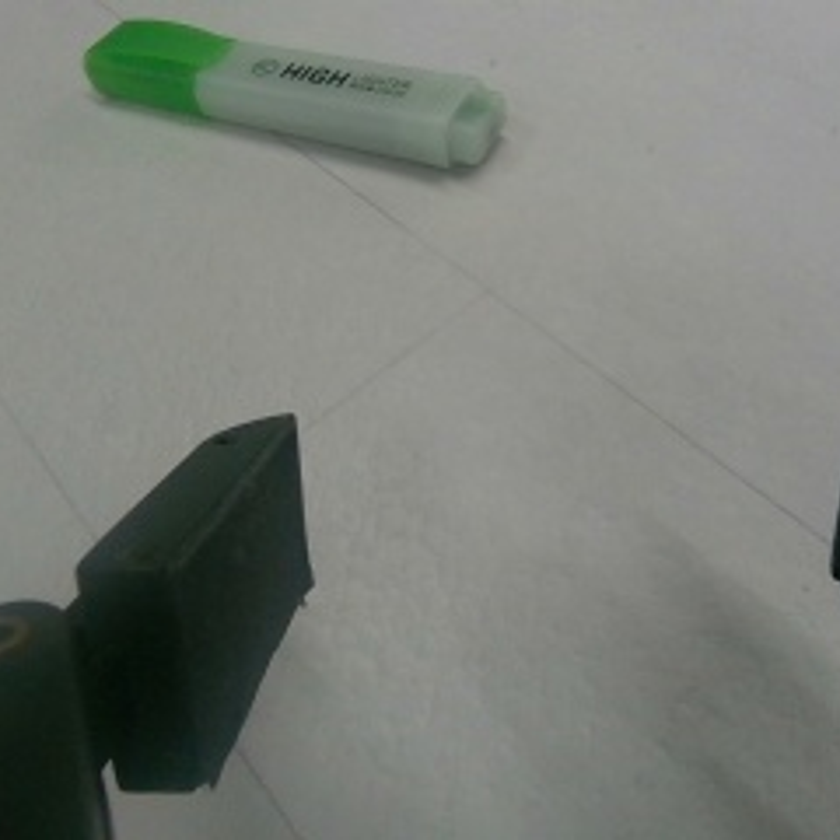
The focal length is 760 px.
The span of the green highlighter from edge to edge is 2 centimeters.
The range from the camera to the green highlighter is 18 centimeters.
